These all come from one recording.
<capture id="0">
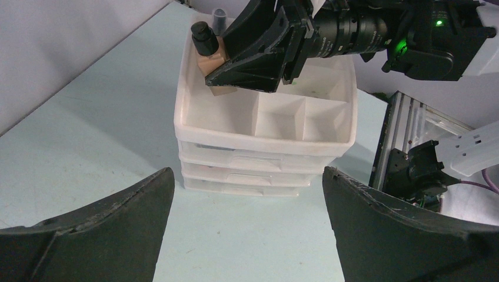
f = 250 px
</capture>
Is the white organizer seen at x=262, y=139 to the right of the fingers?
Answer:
Yes.
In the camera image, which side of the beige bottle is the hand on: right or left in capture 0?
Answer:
Right.
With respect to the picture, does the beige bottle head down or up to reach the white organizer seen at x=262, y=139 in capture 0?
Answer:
Down.
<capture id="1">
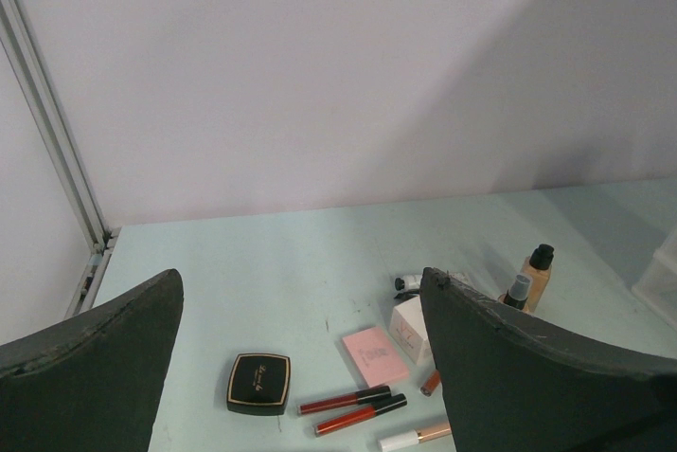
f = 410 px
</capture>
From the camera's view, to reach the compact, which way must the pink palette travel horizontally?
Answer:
Left.
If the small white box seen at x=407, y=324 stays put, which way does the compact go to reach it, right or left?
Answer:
Right.
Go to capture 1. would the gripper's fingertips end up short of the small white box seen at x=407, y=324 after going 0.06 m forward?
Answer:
Yes.
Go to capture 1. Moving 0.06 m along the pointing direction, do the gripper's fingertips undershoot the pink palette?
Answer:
Yes.
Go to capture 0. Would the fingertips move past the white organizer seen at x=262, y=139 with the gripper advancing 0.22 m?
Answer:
Yes.
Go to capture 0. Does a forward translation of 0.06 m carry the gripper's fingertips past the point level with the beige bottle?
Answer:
No.
